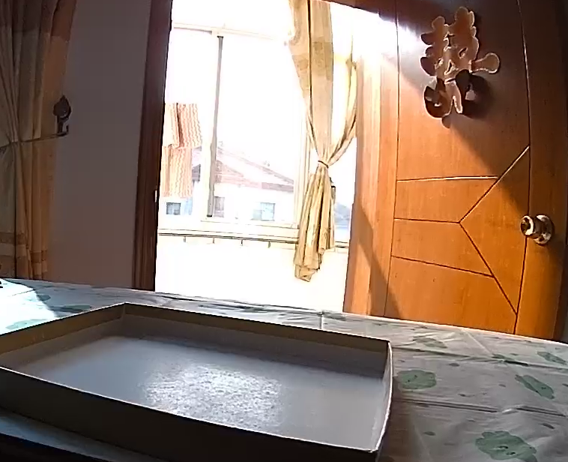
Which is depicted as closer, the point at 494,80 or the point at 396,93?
the point at 494,80

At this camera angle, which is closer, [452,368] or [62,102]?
[452,368]

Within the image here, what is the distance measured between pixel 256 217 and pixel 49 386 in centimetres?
194.7

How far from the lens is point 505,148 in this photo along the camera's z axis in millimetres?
1015

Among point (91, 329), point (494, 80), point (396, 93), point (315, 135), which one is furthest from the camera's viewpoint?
point (315, 135)

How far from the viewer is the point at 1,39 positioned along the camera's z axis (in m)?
0.996

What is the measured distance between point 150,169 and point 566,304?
106.5 cm

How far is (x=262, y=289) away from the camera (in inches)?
85.00

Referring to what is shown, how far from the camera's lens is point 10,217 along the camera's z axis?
101.8 cm

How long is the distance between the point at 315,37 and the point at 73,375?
213.4 centimetres

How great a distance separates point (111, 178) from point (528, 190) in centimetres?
104.1

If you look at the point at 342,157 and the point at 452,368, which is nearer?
the point at 452,368

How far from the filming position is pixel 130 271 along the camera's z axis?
1.210 metres

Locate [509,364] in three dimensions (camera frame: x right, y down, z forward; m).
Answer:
(0.261, 0.134, 0.463)

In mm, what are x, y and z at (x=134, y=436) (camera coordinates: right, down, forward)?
(-71, 98, 197)

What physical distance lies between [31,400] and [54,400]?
0.71 inches

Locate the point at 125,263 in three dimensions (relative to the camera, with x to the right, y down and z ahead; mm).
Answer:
(-430, 82, 1205)

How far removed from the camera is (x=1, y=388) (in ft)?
0.719

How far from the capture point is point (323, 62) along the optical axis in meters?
2.123

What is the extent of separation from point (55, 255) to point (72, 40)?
621 mm

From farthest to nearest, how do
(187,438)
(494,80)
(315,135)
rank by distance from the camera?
1. (315,135)
2. (494,80)
3. (187,438)

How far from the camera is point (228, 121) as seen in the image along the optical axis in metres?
2.127

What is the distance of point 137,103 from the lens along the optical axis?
1200mm
